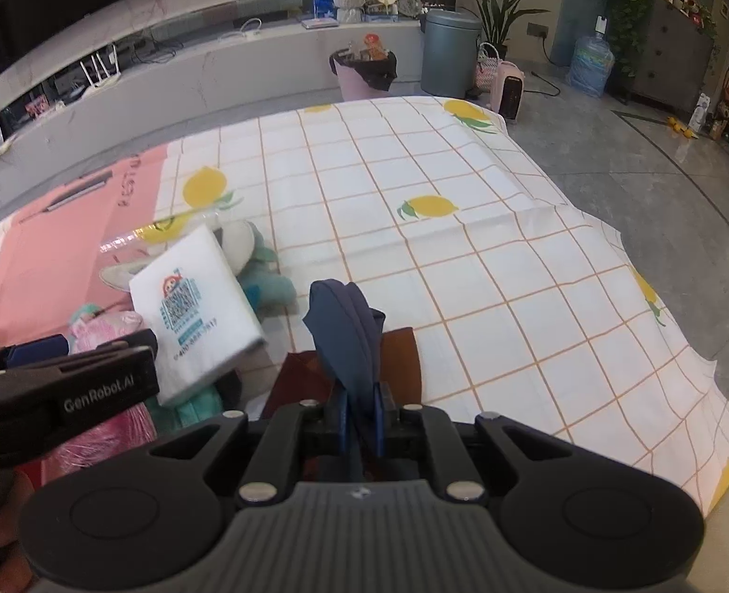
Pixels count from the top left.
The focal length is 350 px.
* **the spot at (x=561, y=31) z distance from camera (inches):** 57
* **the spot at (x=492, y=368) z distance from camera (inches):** 8
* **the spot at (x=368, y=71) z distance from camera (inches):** 41
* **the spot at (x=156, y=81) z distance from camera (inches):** 42
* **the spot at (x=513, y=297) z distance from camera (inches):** 9
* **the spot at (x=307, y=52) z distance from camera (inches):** 47
